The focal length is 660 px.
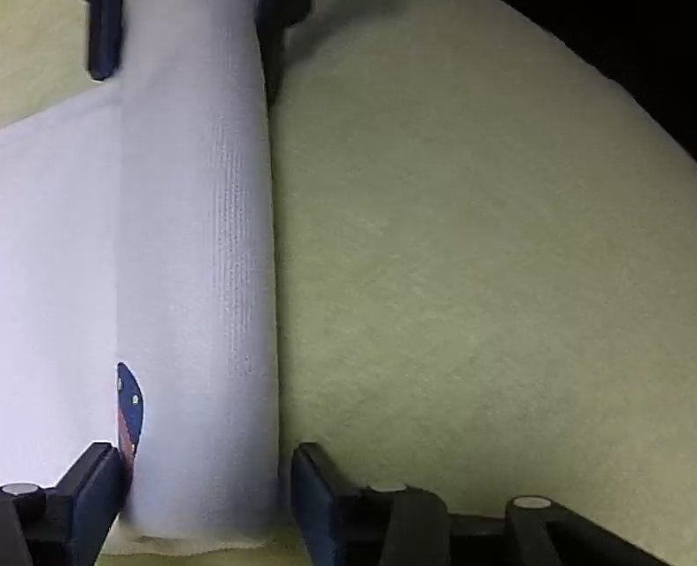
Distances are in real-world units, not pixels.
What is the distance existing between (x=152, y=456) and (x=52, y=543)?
0.051 meters

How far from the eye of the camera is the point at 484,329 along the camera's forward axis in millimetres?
167

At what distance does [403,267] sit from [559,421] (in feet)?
0.194

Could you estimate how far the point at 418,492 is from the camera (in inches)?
4.11

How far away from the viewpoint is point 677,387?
0.144m

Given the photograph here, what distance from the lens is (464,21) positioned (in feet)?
0.661

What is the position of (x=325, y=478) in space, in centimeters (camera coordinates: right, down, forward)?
(-0.3, 3.5, 11.5)

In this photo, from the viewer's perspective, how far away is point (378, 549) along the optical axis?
9.9 cm

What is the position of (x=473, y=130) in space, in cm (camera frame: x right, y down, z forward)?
(3.7, -4.3, 18.7)

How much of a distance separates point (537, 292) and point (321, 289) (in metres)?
0.060

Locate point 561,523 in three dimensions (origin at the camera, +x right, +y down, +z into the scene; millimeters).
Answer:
(33, 35, 90)

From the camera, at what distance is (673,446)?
14.0 centimetres

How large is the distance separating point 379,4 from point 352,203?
0.076m

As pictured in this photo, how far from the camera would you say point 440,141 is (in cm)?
19.0

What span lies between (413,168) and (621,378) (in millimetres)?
83

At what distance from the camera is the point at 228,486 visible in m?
0.137

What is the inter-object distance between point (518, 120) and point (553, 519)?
123 millimetres

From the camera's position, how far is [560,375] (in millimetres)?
156
